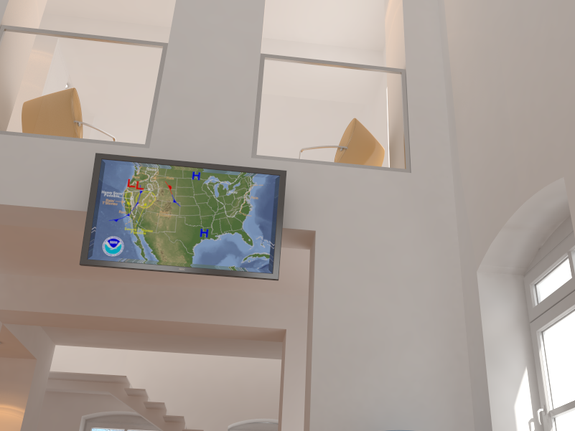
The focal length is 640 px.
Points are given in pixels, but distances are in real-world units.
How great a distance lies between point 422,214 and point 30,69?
3.40 m

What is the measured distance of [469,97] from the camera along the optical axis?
4.93m

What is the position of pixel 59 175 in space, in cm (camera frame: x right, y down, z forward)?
(-172, -30, 486)

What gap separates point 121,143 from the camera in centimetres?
505

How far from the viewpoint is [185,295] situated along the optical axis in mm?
7072

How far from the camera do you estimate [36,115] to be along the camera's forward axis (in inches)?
201

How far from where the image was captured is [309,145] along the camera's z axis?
5.22 meters

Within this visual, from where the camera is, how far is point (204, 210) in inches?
182

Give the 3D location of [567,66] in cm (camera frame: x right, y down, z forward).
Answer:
(151, -80, 338)

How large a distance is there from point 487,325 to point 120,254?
2590mm

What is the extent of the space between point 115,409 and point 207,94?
22.0 ft

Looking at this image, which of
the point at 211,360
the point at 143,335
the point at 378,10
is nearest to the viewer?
the point at 378,10

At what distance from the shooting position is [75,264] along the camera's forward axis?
21.9 feet

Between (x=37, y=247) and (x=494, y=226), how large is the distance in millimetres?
4397

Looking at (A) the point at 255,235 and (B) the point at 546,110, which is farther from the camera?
(A) the point at 255,235

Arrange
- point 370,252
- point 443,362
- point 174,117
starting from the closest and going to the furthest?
point 443,362 < point 370,252 < point 174,117

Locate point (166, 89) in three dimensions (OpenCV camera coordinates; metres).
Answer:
(-1.00, -1.05, 5.32)

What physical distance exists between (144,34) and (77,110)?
145 inches

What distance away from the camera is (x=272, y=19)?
8362 millimetres

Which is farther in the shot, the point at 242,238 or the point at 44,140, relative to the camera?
the point at 44,140

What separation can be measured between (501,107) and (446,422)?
216cm

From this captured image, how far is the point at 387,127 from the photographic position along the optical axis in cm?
539

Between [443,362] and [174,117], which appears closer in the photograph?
[443,362]
